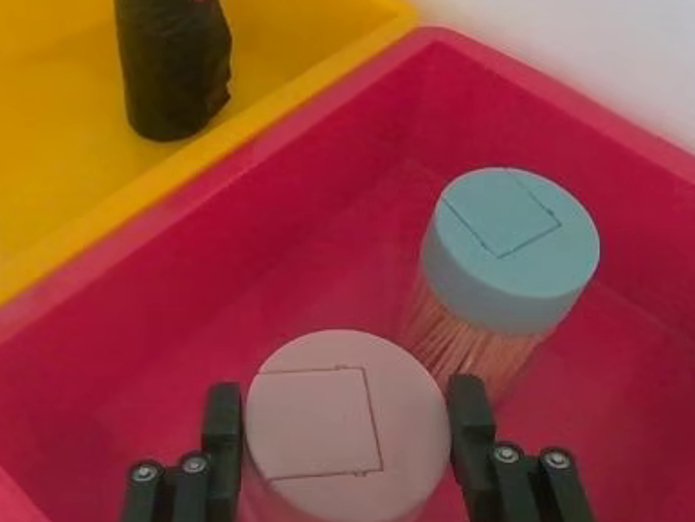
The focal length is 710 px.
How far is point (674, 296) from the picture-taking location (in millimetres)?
303

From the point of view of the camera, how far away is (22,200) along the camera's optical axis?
0.301 meters

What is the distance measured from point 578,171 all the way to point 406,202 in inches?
3.08

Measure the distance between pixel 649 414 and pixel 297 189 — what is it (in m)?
0.166

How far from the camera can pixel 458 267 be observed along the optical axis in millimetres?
203

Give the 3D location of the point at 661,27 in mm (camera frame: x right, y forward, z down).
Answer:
(124, 283, -93)

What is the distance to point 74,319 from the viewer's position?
21.5 cm

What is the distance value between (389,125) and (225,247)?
0.328ft

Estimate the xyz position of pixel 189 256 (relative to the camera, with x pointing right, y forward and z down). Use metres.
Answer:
(-0.056, 0.247, -0.002)

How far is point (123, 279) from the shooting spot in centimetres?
22.4

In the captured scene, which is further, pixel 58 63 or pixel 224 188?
pixel 58 63

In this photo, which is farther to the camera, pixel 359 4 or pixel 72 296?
pixel 359 4

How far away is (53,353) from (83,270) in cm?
2.8

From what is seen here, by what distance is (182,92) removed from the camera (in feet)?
0.997

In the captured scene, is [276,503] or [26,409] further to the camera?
[26,409]

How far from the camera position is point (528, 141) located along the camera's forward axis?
30.8 cm

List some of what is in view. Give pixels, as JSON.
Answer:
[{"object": "pink-lidded jar", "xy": [330, 436]}]

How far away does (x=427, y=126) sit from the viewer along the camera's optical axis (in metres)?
0.335
